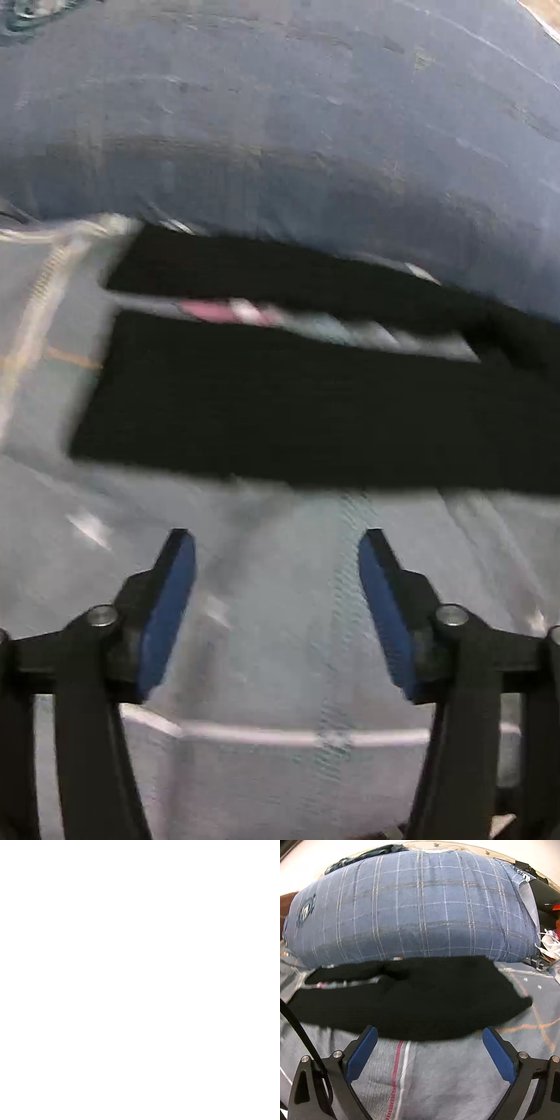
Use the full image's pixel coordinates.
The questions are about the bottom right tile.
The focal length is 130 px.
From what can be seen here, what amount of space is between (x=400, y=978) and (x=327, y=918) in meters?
0.426

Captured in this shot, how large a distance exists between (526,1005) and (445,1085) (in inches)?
7.12

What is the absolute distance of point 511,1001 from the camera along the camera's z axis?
182mm

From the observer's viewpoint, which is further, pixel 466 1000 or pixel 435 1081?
pixel 466 1000

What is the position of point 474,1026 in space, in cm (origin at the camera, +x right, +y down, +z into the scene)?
(7.5, 6.4, 16.6)

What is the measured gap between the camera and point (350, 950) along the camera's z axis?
17.02 inches

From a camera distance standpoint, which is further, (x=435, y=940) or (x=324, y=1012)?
(x=435, y=940)

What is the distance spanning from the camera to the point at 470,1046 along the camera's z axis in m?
0.154

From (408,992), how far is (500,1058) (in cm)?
18.9

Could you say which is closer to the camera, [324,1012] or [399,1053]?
[399,1053]

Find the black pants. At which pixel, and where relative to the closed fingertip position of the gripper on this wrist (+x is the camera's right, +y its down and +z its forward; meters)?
(410, 999), offset (-0.027, -0.011, 0.096)

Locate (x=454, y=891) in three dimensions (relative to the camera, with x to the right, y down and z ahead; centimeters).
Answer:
(10.6, -29.2, 35.5)

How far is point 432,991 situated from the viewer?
23.2 cm

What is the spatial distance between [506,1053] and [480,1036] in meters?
0.112

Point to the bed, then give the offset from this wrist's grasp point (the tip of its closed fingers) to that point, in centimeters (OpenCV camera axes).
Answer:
[432, 1077], offset (0.2, 7.1, 0.1)

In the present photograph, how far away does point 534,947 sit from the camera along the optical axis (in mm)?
375

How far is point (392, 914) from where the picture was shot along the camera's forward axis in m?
0.388

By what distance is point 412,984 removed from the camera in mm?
253

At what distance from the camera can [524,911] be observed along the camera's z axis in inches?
13.50

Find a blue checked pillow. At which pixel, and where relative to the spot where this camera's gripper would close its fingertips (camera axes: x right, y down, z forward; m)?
(410,909), offset (-0.044, -0.272, 0.255)
